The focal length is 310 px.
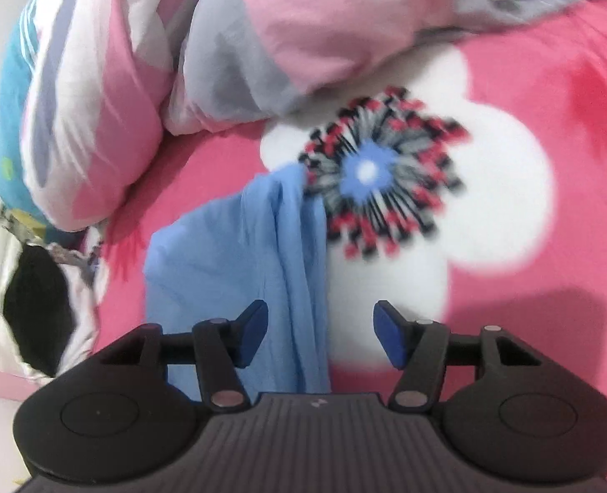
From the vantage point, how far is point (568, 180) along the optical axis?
0.12m

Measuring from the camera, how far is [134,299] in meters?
0.39

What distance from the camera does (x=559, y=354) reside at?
0.353 ft

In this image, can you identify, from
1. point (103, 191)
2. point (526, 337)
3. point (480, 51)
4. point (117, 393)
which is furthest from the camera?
point (103, 191)

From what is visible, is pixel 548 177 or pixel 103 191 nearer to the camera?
pixel 548 177

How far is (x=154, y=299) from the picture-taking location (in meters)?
0.32

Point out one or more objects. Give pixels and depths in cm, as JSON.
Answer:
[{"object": "garment", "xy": [239, 271], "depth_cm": 24.2}]

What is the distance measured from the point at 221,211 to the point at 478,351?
236 mm

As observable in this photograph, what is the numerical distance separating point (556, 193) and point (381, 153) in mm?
117

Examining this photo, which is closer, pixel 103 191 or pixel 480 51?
pixel 480 51

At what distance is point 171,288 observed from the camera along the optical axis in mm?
298

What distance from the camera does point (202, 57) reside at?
0.733 feet

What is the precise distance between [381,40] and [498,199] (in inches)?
5.16

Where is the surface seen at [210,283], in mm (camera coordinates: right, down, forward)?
(-81, 32, 260)

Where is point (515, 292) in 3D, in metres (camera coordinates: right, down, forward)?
(0.108, 0.025, 0.131)

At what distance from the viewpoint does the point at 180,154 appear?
0.39m

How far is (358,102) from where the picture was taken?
0.724 feet

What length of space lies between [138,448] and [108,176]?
0.43 m
